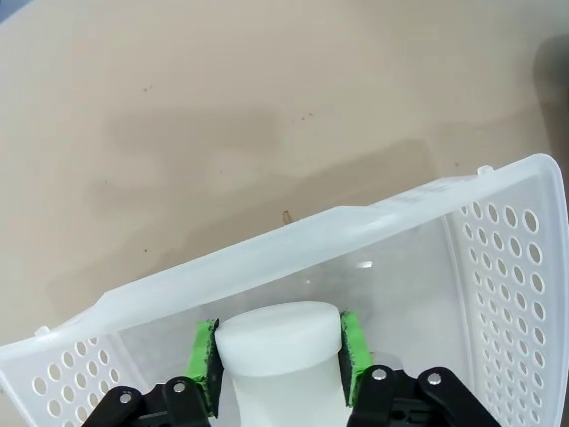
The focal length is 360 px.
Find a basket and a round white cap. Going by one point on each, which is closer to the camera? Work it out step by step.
Basket: pixel (450, 269), depth ≈ 16.3 cm
Round white cap: pixel (280, 339), depth ≈ 12.6 cm
Compare the depths: 12.6 < 16.3
Answer: round white cap
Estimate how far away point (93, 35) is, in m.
0.15
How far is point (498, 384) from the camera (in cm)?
15.5
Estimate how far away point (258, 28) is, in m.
0.15
